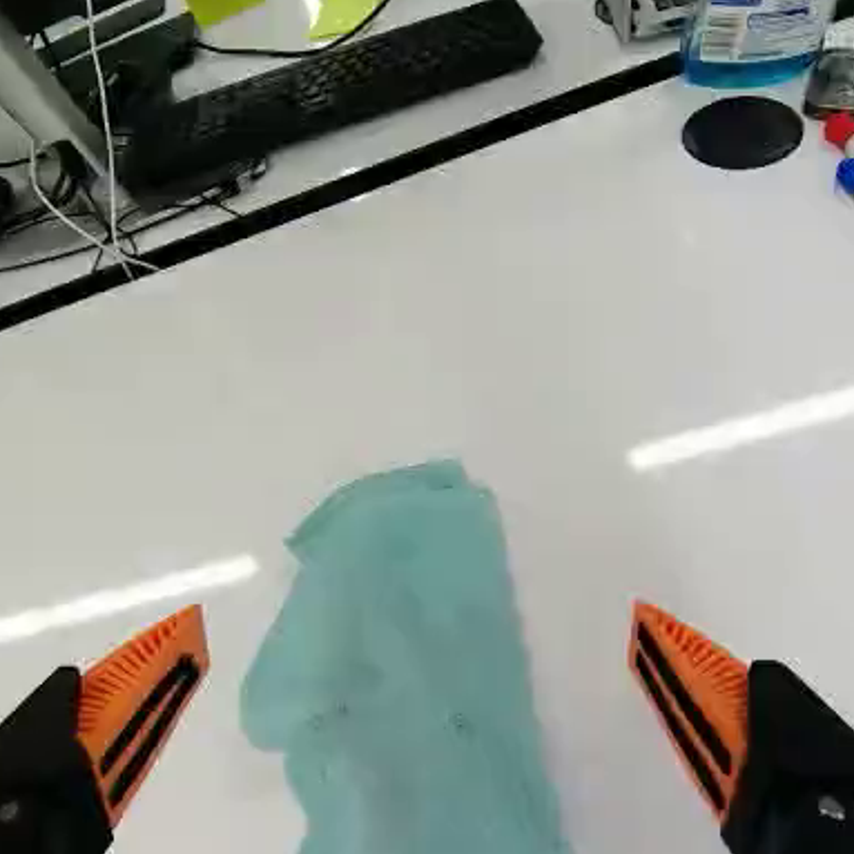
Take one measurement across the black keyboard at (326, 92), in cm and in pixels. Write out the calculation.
True span ≈ 43.2 cm
Endpoints: (129, 157), (533, 25)
Apparent span = √((533 - 129)² + (157 - 25)²) = 425 px
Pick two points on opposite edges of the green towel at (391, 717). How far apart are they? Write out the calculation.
True span ≈ 15.7 cm
Endpoints: (260, 746), (530, 688)
Apparent span = √((530 - 260)² + (746 - 688)²) = 276 px
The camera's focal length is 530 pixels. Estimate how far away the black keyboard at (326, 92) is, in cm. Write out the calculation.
Depth = focal length · true span / apparent span = 530 · 43.2 / 425 = 53.9 cm
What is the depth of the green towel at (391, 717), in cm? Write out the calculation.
Depth = focal length · true span / apparent span = 530 · 15.7 / 276 = 30.1 cm
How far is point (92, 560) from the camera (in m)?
0.41
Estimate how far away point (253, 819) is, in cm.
30.7
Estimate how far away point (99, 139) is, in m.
0.52
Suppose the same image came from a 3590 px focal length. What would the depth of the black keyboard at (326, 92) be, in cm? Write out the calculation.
Depth = focal length · true span / apparent span = 3590 · 43.2 / 425 = 364.9 cm
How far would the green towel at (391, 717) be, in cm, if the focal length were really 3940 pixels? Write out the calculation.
Depth = focal length · true span / apparent span = 3940 · 15.7 / 276 = 224.1 cm
